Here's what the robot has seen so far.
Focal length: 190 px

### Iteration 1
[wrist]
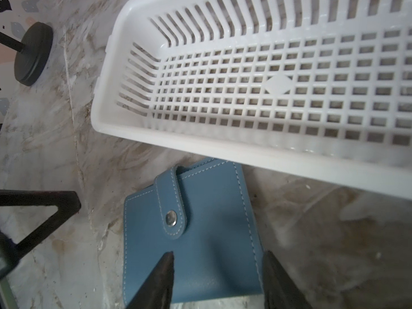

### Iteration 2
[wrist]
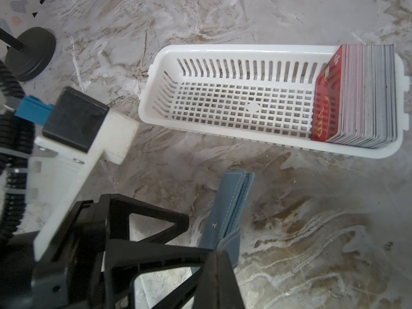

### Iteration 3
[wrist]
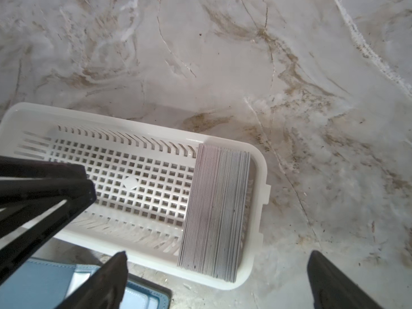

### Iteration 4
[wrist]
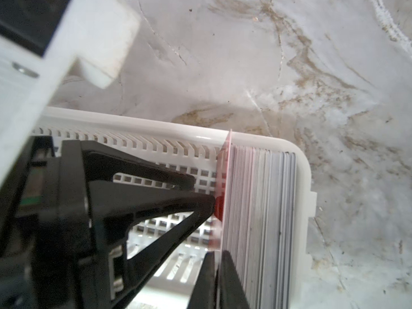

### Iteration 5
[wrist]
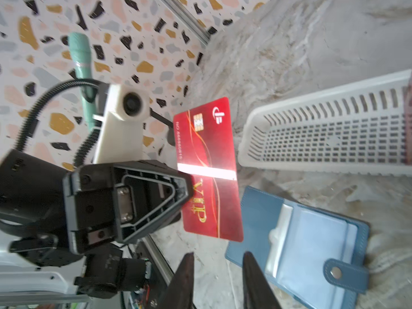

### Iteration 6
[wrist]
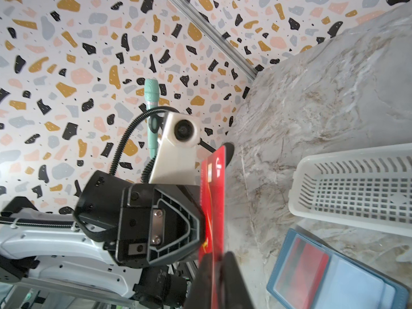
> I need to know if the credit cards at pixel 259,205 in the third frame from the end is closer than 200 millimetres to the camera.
Yes
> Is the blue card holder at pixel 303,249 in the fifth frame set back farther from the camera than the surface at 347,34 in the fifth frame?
No
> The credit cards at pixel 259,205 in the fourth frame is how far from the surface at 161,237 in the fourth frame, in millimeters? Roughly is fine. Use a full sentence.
The actual distance between the surface at 161,237 in the fourth frame and the credit cards at pixel 259,205 in the fourth frame is close to 63 millimetres.
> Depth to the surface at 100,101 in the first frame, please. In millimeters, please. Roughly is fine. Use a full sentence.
The range from the camera to the surface at 100,101 in the first frame is 159 millimetres.
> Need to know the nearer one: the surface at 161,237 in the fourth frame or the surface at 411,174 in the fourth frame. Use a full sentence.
Of the surface at 411,174 in the fourth frame and the surface at 161,237 in the fourth frame, the one nearer the lens is the surface at 161,237 in the fourth frame.
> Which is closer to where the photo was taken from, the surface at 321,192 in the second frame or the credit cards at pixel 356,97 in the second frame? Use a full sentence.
Of the surface at 321,192 in the second frame and the credit cards at pixel 356,97 in the second frame, nearest the camera position is the credit cards at pixel 356,97 in the second frame.
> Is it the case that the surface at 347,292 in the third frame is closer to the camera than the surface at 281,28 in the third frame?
Yes
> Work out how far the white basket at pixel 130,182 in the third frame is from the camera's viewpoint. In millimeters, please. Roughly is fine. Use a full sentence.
Seen from the camera, the white basket at pixel 130,182 in the third frame lies at a depth of 212 millimetres.
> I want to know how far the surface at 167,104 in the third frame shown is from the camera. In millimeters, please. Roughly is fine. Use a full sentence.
The distance from the camera to the surface at 167,104 in the third frame shown is 226 millimetres.
